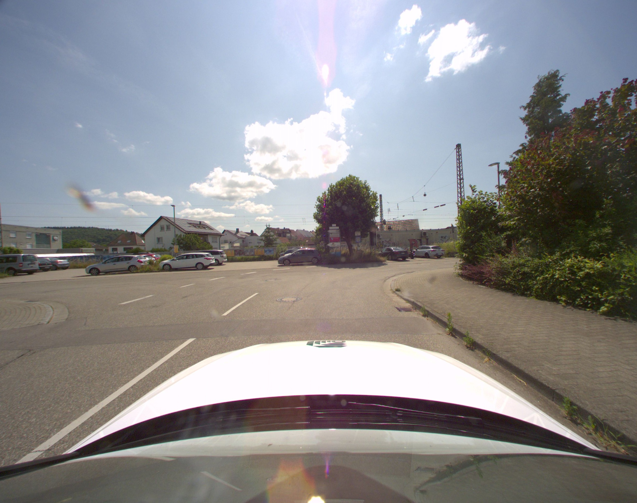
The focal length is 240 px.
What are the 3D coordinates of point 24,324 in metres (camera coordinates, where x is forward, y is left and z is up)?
(6.11, 7.64, -1.89)

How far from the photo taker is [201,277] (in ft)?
54.2

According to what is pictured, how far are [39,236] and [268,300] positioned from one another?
98.5m

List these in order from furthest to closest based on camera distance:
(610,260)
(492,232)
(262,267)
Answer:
1. (262,267)
2. (492,232)
3. (610,260)

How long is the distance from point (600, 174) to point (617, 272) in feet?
8.75

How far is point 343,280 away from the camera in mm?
11854

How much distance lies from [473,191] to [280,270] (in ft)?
46.4

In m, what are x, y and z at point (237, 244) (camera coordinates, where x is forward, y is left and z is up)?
(74.00, 26.69, 1.80)

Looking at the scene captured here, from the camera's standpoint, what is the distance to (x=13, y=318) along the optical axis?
21.9 ft

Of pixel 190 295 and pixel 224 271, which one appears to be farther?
pixel 224 271

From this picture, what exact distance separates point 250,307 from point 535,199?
8.35 m

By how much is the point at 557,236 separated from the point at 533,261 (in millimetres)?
1531

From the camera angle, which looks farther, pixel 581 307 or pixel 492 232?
pixel 492 232

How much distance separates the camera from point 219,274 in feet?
57.5

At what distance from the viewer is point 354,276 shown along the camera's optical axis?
13.6 metres

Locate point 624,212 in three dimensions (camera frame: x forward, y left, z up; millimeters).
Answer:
(5375, -6799, 832)

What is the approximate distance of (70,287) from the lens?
13.6 metres

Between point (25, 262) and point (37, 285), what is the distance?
1012cm

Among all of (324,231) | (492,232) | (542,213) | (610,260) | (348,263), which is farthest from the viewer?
(324,231)

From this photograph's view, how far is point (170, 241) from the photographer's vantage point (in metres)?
53.3

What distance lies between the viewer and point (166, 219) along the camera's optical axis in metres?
53.5

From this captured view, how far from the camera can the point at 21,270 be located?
67.9ft

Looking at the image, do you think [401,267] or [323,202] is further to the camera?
[323,202]
